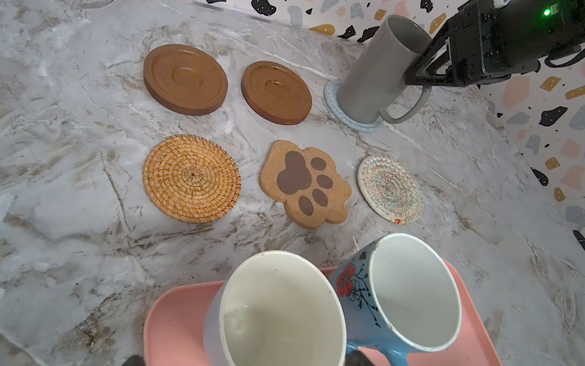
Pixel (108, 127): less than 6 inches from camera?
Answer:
Nope.
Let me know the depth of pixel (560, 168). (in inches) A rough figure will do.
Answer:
Looks like 27 inches.
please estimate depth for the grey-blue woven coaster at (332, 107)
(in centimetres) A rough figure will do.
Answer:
Roughly 47 centimetres from the viewpoint.
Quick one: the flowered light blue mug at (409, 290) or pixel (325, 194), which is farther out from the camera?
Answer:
I think pixel (325, 194).
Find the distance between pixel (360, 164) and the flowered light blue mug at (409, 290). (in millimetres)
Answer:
I'd say 200 millimetres.
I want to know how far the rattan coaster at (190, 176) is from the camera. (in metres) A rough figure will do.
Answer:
About 0.29 metres from the camera.
